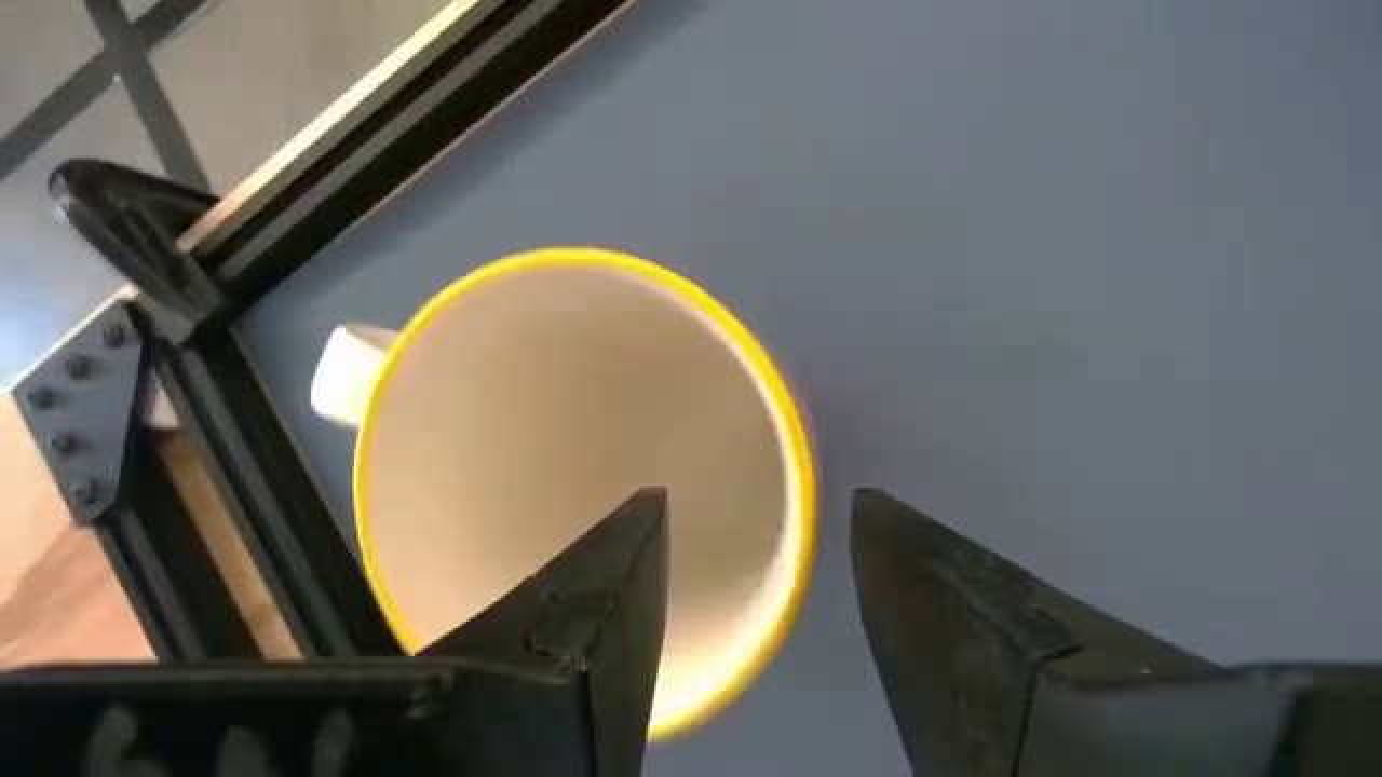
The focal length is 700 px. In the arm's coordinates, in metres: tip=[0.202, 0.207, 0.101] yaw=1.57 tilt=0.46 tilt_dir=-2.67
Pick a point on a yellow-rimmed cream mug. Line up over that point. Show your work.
Yellow-rimmed cream mug: pixel (566, 441)
Where the gripper would land: (809, 475)
Gap right in the image ≈ -0.046 m
Gap up in the image ≈ 0.011 m
Image right, in the arm's axes = (cos(yaw), sin(yaw)) = (cos(1.57), sin(1.57)) = (0.001, 1.000)
Image up, in the arm's axes = (-sin(yaw), cos(yaw)) = (-1.000, 0.001)
Move = gap right × image right + gap up × image up = -0.046 × (0.001, 1.000) + 0.011 × (-1.000, 0.001) = (-0.011, -0.046) m
New position = tip + move = (0.202, 0.207) + (-0.011, -0.046) = (0.191, 0.161) m
Distance to move = √((-0.011)² + (-0.046)²) = 0.047 m
Already lined up (within 0.02 m)? 0.047 ≥ 0.02, so no
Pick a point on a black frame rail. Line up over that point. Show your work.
Black frame rail: pixel (413, 98)
Where the gripper would land: (809, 475)
Gap right in the image ≈ -0.128 m
Gap up in the image ≈ 0.125 m
Image right, in the arm's axes = (cos(yaw), sin(yaw)) = (cos(1.57), sin(1.57)) = (0.001, 1.000)
Image up, in the arm's axes = (-sin(yaw), cos(yaw)) = (-1.000, 0.001)
Move = gap right × image right + gap up × image up = -0.128 × (0.001, 1.000) + 0.125 × (-1.000, 0.001) = (-0.125, -0.128) m
New position = tip + move = (0.202, 0.207) + (-0.125, -0.128) = (0.077, 0.079) m
Distance to move = √((-0.125)² + (-0.128)²) = 0.179 m
Already lined up (within 0.02 m)? 0.179 ≥ 0.02, so no
